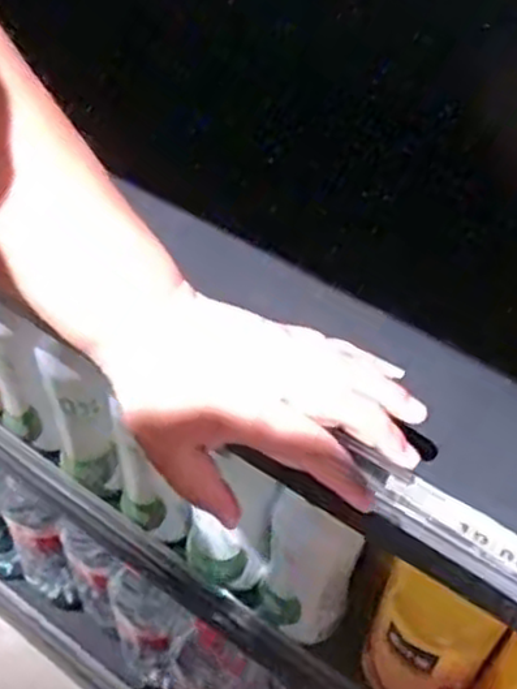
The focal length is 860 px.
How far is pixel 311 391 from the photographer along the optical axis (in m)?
0.461

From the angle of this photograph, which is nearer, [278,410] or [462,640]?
[278,410]

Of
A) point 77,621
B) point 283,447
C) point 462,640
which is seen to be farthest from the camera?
point 77,621

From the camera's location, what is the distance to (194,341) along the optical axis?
46.5cm

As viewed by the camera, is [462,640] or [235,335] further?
[462,640]

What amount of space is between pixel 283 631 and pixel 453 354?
36.9cm

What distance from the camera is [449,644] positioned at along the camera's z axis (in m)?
0.662

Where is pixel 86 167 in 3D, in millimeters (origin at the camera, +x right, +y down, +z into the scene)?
(-95, -98, 465)

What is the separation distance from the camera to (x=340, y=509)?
0.534 metres

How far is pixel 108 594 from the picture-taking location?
104.9cm

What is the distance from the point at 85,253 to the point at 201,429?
0.371ft

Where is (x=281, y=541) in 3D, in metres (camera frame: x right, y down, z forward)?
(0.019, 0.164, 0.742)

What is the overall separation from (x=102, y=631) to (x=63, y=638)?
7.2 cm

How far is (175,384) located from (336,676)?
0.468m

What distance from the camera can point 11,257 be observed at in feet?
1.487

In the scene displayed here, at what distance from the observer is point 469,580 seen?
514mm

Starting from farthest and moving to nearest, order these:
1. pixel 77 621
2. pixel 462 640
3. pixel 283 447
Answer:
pixel 77 621
pixel 462 640
pixel 283 447

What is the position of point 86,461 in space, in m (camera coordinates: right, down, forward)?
(-0.180, 0.121, 0.909)

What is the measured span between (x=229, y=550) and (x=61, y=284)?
16.50 inches

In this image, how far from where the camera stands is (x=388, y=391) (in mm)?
484

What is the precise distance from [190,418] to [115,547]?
0.507 m

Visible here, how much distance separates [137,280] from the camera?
1.530ft
